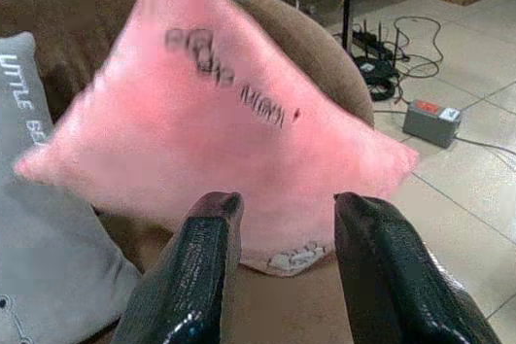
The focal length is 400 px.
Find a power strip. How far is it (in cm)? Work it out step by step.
Position in the image: (433, 120)
Edge pixels: (405, 114), (456, 130)
Apparent size = √((456 − 405)² + (130 − 114)²) = 53 px
Physical size ≈ 17.6 cm
Depth = focal length × physical size / apparent size = 400 × 17.6 / 53 = 132.8 cm
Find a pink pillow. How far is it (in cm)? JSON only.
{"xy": [211, 130], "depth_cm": 36.5}
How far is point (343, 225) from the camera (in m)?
0.095
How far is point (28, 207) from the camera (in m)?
0.442
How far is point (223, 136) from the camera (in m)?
0.371
